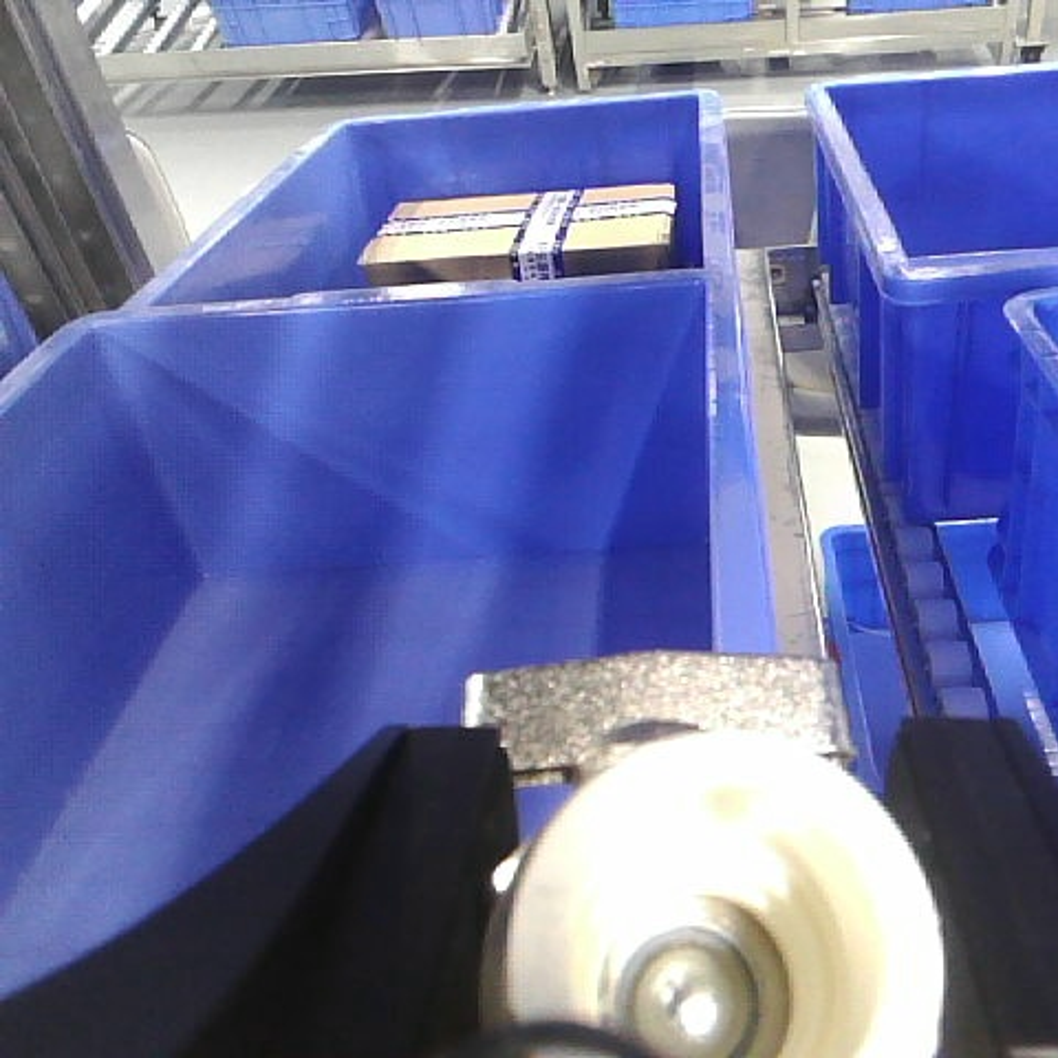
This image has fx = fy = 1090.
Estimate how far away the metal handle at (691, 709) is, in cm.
11.0
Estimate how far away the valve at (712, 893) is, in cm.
8.9
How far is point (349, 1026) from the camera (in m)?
0.074
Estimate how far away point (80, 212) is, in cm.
77.9
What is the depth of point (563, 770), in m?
0.109
